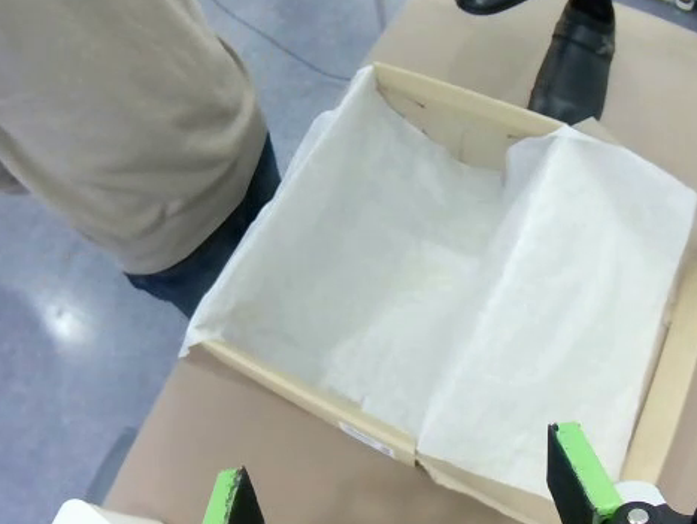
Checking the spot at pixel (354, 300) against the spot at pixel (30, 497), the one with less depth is the spot at pixel (354, 300).
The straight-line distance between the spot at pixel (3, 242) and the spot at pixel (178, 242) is 1.712 meters.
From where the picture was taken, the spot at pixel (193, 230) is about 0.697 meters away.
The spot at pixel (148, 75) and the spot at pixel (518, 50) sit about 0.482 meters from each other.
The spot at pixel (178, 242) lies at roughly 0.697 meters from the camera.
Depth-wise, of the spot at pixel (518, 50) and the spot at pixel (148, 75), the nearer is the spot at pixel (148, 75).
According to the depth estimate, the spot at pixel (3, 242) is 1.924 meters from the camera.
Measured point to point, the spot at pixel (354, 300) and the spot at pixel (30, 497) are 1.590 meters apart.
